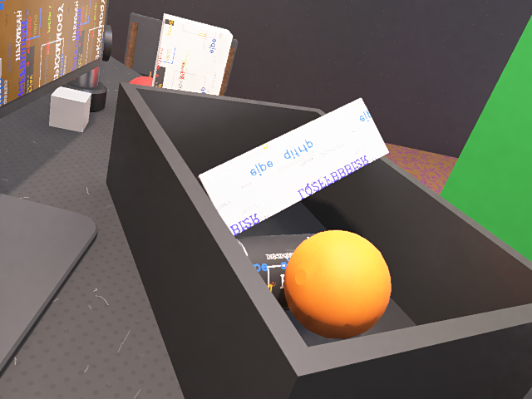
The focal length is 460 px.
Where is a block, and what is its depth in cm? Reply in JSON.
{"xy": [70, 109], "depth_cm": 60.9}
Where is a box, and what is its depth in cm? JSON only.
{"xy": [293, 166], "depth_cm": 39.2}
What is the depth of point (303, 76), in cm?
384.1
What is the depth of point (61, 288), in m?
0.364
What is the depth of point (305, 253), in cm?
32.9
